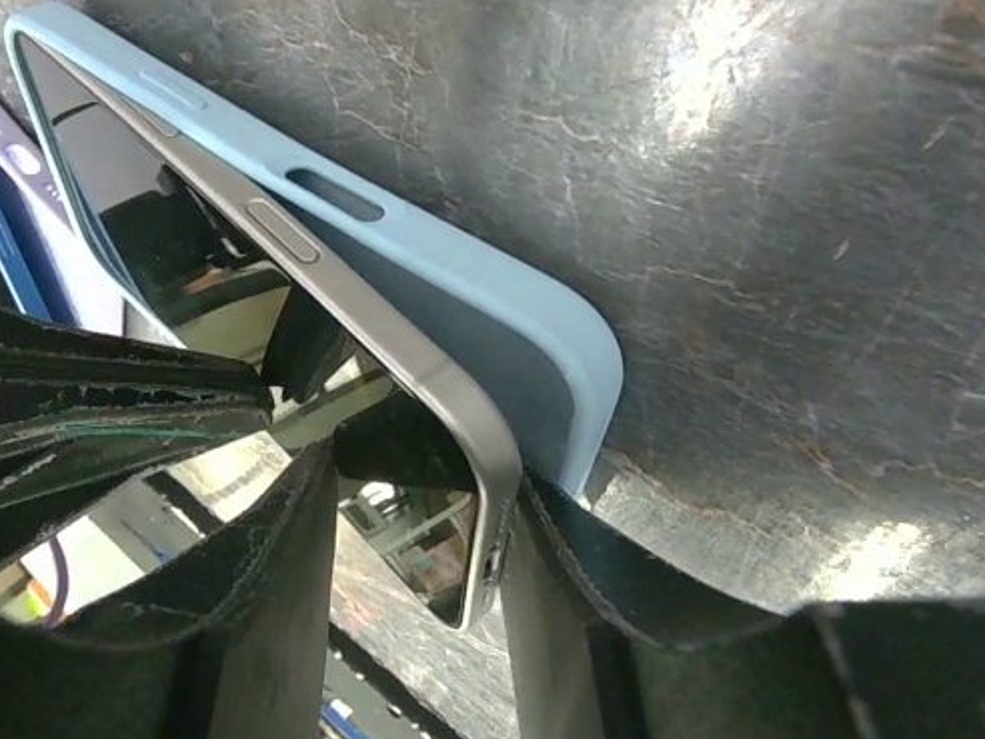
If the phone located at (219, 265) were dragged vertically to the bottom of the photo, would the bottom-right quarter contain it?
No.

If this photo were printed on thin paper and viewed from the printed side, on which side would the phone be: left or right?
Left.

